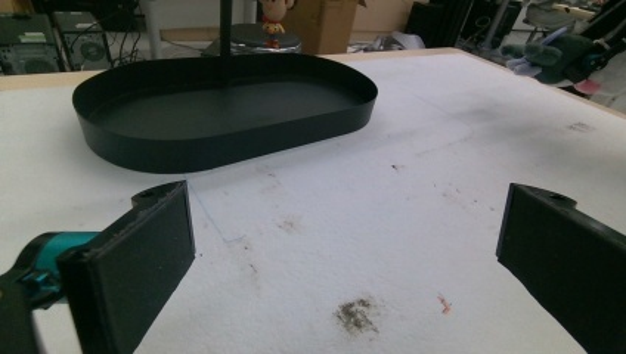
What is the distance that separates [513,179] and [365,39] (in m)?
2.551

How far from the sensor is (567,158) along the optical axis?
1.222 feet

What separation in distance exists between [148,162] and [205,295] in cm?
11.7

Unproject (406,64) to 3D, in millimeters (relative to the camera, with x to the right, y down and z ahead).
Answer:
(169, -205, 578)

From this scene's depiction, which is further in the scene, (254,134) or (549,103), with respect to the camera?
(549,103)

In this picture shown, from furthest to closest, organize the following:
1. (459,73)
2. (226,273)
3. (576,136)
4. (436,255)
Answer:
(459,73), (576,136), (436,255), (226,273)

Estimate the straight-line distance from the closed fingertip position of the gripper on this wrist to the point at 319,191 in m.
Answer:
0.141

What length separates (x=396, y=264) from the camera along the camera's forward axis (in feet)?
0.681

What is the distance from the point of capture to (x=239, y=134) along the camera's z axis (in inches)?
9.98

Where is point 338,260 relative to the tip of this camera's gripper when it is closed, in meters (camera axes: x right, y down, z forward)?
(0.007, 0.045, 0.090)

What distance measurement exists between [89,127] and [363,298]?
0.741ft

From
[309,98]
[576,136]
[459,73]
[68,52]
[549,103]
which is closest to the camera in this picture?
[309,98]

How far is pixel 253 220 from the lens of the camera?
219mm

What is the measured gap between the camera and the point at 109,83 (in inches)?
11.62

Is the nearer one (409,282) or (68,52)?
(409,282)

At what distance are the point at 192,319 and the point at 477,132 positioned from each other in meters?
0.373

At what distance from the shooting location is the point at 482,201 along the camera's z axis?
27.8 centimetres

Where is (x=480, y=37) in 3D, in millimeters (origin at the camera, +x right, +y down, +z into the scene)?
(1540, -1286, 2930)

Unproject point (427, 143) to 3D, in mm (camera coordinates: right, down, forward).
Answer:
(123, -36, 346)

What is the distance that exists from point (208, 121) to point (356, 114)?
0.476 feet

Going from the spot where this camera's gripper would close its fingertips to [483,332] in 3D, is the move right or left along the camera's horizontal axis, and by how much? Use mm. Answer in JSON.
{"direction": "right", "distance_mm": 86}

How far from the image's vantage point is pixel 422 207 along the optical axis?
25.9cm

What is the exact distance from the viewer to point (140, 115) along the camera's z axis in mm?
296

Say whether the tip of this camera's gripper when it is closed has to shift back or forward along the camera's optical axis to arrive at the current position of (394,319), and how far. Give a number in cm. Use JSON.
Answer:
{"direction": "forward", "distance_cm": 6.3}

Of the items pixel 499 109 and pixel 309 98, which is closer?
pixel 309 98

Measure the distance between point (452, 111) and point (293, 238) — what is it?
0.325 m

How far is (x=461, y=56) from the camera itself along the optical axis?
2.272 ft
